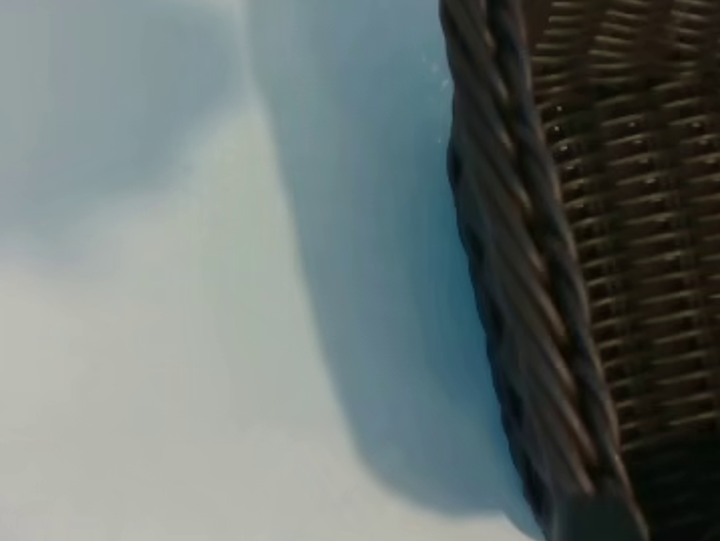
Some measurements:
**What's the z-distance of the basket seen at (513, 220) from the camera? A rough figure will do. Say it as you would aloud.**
Twenty-three centimetres

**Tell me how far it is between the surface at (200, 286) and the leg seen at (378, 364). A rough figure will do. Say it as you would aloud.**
Not visible

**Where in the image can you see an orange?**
Not in frame

